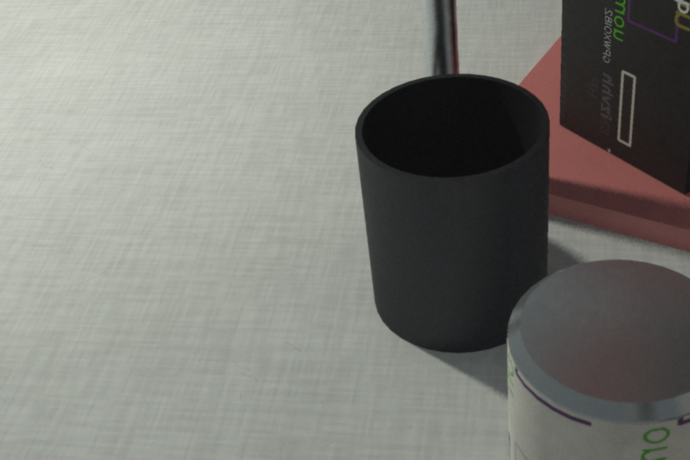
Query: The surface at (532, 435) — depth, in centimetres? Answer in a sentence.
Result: The image puts the surface at (532, 435) at a depth of 35.5 cm.
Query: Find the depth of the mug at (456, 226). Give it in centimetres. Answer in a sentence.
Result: The mug at (456, 226) lies at roughly 45.4 cm from the camera.
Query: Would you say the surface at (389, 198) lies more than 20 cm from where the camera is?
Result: yes
